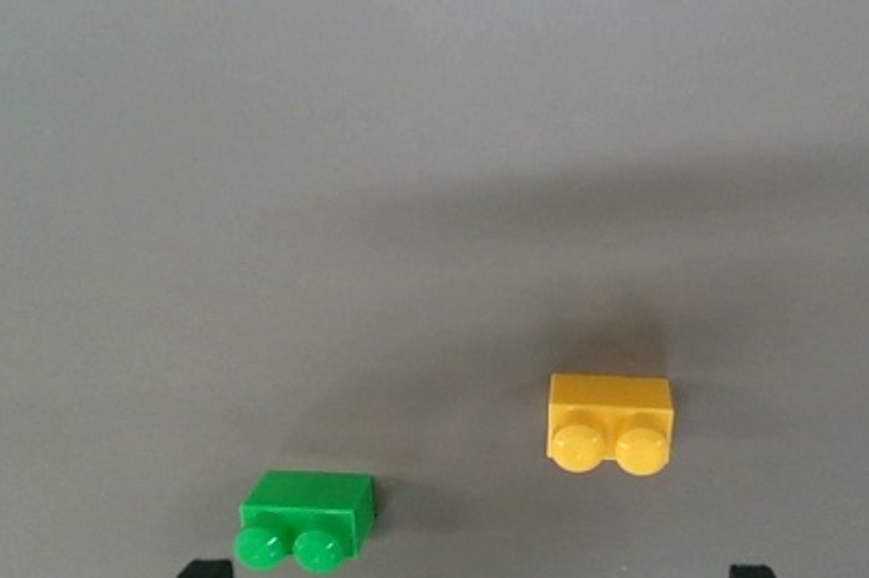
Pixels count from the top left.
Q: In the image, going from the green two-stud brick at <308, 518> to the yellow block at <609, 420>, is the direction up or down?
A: up
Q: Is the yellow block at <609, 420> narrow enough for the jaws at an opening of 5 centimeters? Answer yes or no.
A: no
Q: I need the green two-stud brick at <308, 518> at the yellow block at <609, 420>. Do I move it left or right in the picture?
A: right
